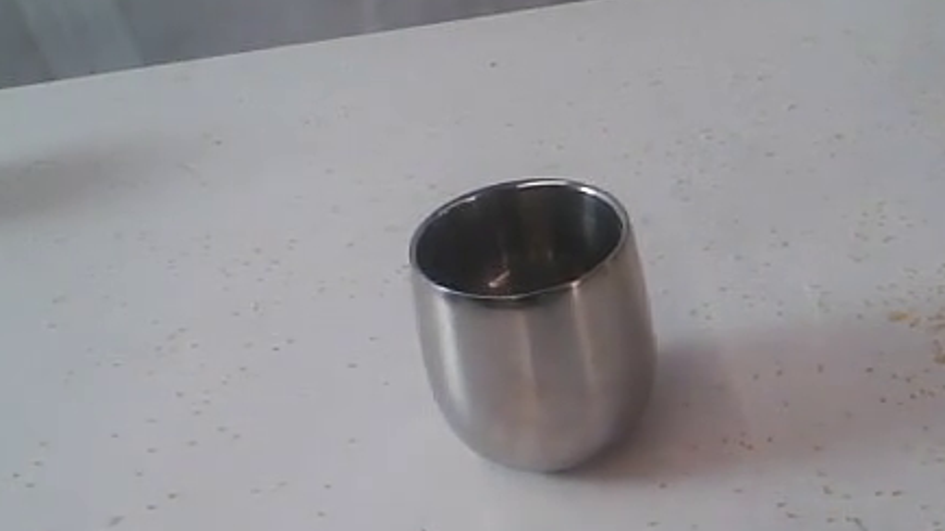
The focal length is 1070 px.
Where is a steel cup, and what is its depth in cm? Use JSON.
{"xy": [534, 320], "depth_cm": 30.5}
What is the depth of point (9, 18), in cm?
74.7
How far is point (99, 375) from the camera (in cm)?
42.4
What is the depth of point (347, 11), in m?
0.755
